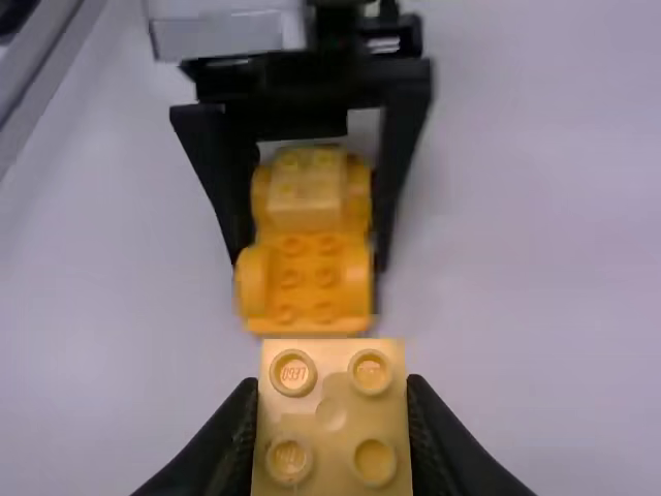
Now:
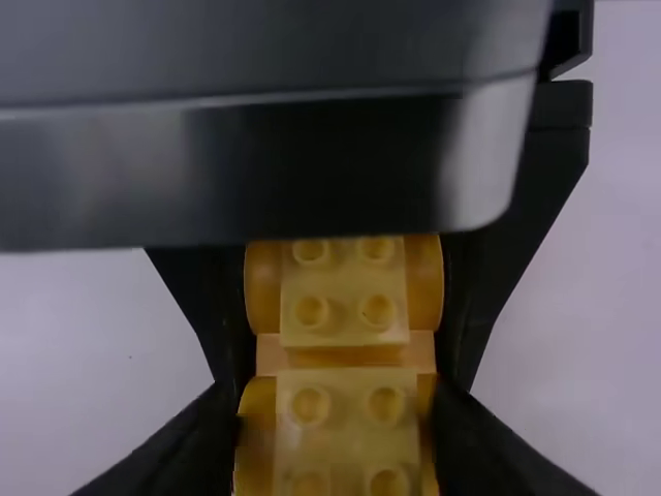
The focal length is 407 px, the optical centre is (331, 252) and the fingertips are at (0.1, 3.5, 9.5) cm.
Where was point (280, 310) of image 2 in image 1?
[269, 196]
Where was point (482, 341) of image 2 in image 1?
[386, 217]
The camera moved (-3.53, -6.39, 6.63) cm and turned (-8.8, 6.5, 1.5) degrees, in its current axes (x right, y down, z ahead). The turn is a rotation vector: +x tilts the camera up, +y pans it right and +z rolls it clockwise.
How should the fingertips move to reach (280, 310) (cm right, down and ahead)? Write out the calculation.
In image 1: (269, 196)
Lens distortion: small
Without the rotation = (269, 196) rotated by (8.8, -6.5, -1.5) degrees = (215, 130)
Shift in y = 130 − 310 = -180 px
Pixels from centre = 130 − 252 = -122 px
Depth = (focal length × move down − pixels from centre × move ahead) / shift = (407 × (-6.39) − (-122) × 6.63) / (-180) = (-2600.73 − (-808.86)) / (-180) = -1791.87 / (-180) = 10.0 cm
Right of the camera = (x − centre x) × depth / focal length = (280 − 331) × 10.0 / 407 = -1.3 cm
Down from the camera = (y − centre y) × depth / focal length = (310 − 252) × 10.0 / 407 = 1.4 cm
Offset = (right, down, depth) − fingertips = (-1.3, 1.4, 10.0) − (0.1, 3.5, 9.5) = (-1.4, -2.1, 0.5) cm
Between the fingers? maybe
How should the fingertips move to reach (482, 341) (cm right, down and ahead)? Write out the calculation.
In image 1: (386, 217)
Lens distortion: small
Without the rotation = (386, 217) rotated by (8.8, -6.5, -1.5) degrees = (338, 152)
Shift in y = 152 − 341 = -189 px
Pixels from centre = 152 − 252 = -100 px
Depth = (focal length × move down − pixels from centre × move ahead) / shift = (407 × (-6.39) − (-100) × 6.63) / (-189) = (-2600.73 − (-663)) / (-189) = -1937.73 / (-189) = 10.3 cm
Right of the camera = (x − centre x) × depth / focal length = (482 − 331) × 10.3 / 407 = 3.8 cm
Down from the camera = (y − centre y) × depth / focal length = (341 − 252) × 10.3 / 407 = 2.3 cm
Offset = (right, down, depth) − fingertips = (3.8, 2.3, 10.3) − (0.1, 3.5, 9.5) = (3.7, -1.2, 0.8) cm
Between the fingers? maybe
